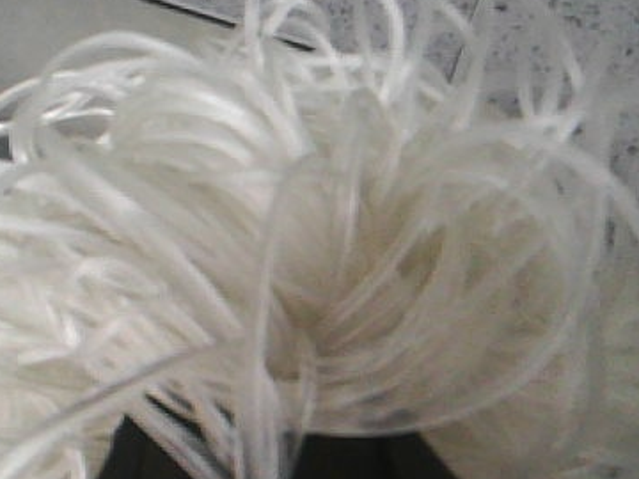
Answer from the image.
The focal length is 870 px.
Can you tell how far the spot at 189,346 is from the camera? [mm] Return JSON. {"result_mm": 109}
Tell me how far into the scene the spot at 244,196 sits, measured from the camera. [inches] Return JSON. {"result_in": 4.6}
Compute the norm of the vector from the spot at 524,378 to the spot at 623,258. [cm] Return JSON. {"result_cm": 12.1}
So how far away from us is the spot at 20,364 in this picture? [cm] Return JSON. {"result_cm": 11.9}
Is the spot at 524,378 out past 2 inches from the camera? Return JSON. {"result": true}
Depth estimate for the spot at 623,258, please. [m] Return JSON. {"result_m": 0.227}
